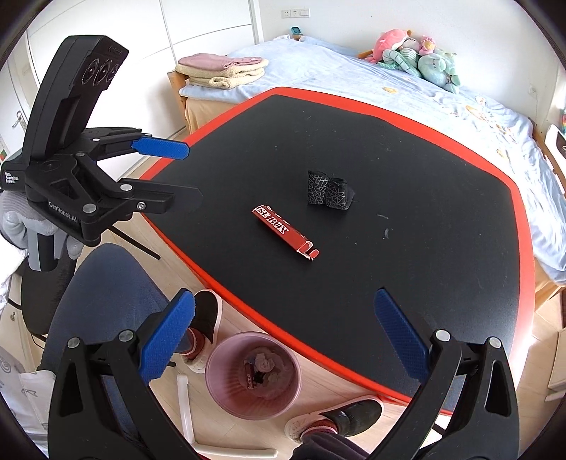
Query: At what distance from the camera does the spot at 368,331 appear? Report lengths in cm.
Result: 18.6
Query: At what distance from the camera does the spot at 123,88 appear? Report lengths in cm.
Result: 85.5
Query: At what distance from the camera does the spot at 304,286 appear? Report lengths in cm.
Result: 22.1
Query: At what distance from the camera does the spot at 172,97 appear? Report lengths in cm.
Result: 118.1
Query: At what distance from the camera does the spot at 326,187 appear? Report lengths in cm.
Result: 25.8
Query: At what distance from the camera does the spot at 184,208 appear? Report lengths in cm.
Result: 12.4
